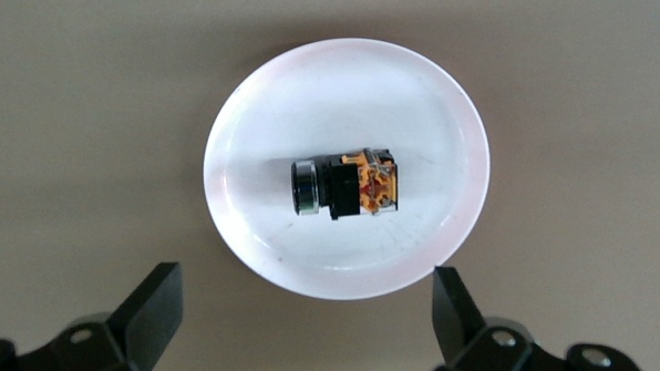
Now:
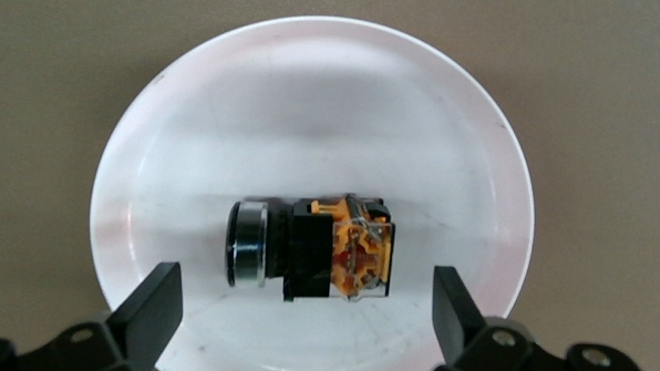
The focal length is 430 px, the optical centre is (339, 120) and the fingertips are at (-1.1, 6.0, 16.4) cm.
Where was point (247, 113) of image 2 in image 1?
[293, 103]
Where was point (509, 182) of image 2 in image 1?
[472, 129]
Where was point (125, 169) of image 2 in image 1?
[220, 149]
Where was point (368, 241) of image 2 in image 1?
[381, 177]
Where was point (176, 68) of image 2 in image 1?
[246, 82]
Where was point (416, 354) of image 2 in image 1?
[423, 250]
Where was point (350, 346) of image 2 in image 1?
[378, 248]
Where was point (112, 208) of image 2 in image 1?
[215, 174]
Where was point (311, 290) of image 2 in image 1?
[349, 211]
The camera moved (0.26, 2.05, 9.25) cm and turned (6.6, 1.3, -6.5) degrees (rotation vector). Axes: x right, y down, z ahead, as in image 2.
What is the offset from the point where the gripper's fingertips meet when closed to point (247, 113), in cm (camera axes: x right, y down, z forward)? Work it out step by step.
Match in image 1: (293, 103)
Lens distortion: small
Corrected for the turn = (293, 103) rotated by (-6.6, -1.3, 6.5) degrees = (282, 147)
Disparity in x = 282 − 247 = 35 px
Pixels from centre = 282 − 339 = -57 px
Depth = (focal length × move right − pixels from centre × move ahead) / disparity = (430 × 0.26 − (-57) × 9.25) / 35 = (111.8 − (-527.25)) / 35 = 639.05 / 35 = 18.3 cm
Right of the camera = (x − centre x) × depth / focal length = (247 − 339) × 18.3 / 430 = -3.9 cm
Down from the camera = (y − centre y) × depth / focal length = (113 − 120) × 18.3 / 430 = -0.3 cm
From the fingertips = (right, down, depth) − fingertips = (-3.9, -0.3, 18.3) − (-1.1, 6.0, 16.4) = (-2.8, -6.3, 1.9) cm
Between the fingers? no
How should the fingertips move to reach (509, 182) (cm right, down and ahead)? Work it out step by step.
Match in image 1: (472, 129)
Lens distortion: small
Corrected for the turn = (472, 129) rotated by (-6.6, -1.3, 6.5) degrees = (458, 193)
Disparity in x = 458 − 509 = -51 px
Pixels from centre = 458 − 339 = 119 px
Depth = (focal length × move right − pixels from centre × move ahead) / disparity = (430 × 0.26 − 119 × 9.25) / (-51) = (111.8 − 1100.75) / (-51) = -988.95 / (-51) = 19.4 cm
Right of the camera = (x − centre x) × depth / focal length = (509 − 339) × 19.4 / 430 = 7.7 cm
Down from the camera = (y − centre y) × depth / focal length = (182 − 120) × 19.4 / 430 = 2.8 cm
From the fingertips = (right, down, depth) − fingertips = (7.7, 2.8, 19.4) − (-1.1, 6.0, 16.4) = (8.8, -3.2, 3.0) cm
Between the fingers? no
